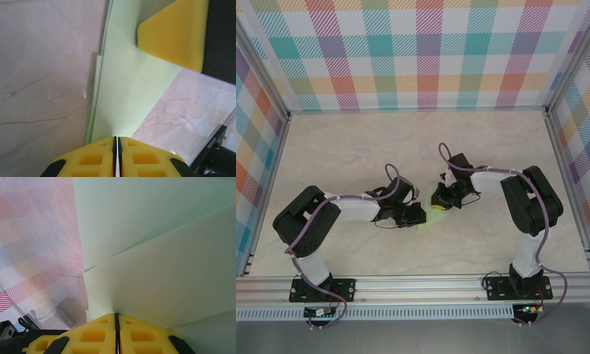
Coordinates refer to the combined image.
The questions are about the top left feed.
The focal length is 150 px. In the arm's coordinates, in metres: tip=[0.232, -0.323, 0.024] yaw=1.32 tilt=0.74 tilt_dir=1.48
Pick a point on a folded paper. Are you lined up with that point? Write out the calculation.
Folded paper: at (125, 84)
Going straight down, the gripper lands at: (109, 138)
Error right in the picture ≈ 0.014 m
Error up in the picture ≈ 0.035 m
Picture right, in the arm's axes = (cos(yaw), sin(yaw)) = (cos(1.32), sin(1.32)) = (0.248, 0.969)
Picture up, in the arm's axes = (-sin(yaw), cos(yaw)) = (-0.969, 0.248)
Move = error right · picture right + error up · picture up = 0.014 · (0.248, 0.969) + 0.035 · (-0.969, 0.248) = (-0.030, 0.022) m
Goal = tip + move = (0.232, -0.323) + (-0.030, 0.022) = (0.202, -0.301) m
Distance to move = √((-0.030)² + 0.022²) = 0.037 m
Lined up (within 0.02 m)? 0.037 ≥ 0.02, so no
